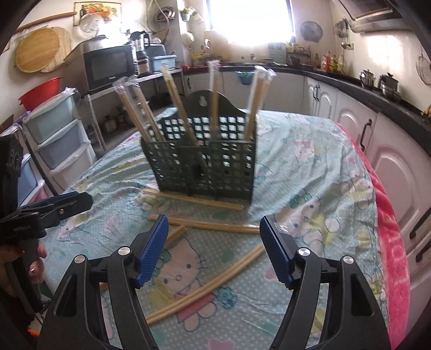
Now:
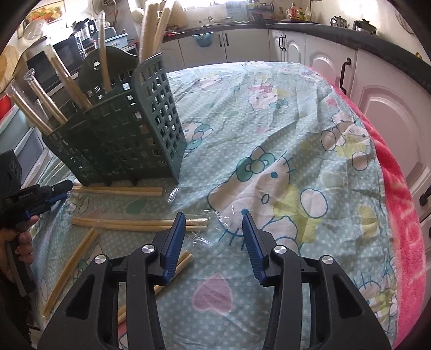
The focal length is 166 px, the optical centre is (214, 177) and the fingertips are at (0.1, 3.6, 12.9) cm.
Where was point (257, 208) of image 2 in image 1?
[301, 224]
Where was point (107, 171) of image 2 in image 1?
[194, 185]
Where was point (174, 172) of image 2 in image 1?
[252, 196]
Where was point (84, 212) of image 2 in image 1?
[165, 212]
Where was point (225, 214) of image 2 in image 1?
[284, 225]
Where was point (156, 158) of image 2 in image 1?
[244, 185]
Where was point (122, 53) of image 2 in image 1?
[228, 102]
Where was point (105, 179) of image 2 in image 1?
[190, 191]
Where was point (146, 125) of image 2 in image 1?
[250, 164]
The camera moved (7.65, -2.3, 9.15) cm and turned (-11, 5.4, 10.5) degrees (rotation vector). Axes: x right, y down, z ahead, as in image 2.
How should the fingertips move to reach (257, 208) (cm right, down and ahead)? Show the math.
Match in image 1: (301, 224)
Lens distortion: too large to triangulate
Depth by eye ≈ 13.6 cm
Right of the camera ≈ 3.7 cm
Down from the camera ≈ 2.7 cm
Offset = (right, down, depth) − fingertips = (3.7, 2.7, 13.6) − (0.1, 3.6, 12.9) = (3.6, -0.9, 0.7) cm
Would closing now pinch that exact spot? maybe
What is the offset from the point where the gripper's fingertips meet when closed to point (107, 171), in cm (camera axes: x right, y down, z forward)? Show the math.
Match in image 1: (194, 185)
Lens distortion: too large to triangulate
Depth by eye ≈ 17.7 cm
Right of the camera ≈ -13.4 cm
Down from the camera ≈ -0.7 cm
Offset = (right, down, depth) − fingertips = (-13.4, -0.7, 17.7) − (0.1, 3.6, 12.9) = (-13.5, -4.3, 4.8) cm
Would closing now pinch that exact spot? no
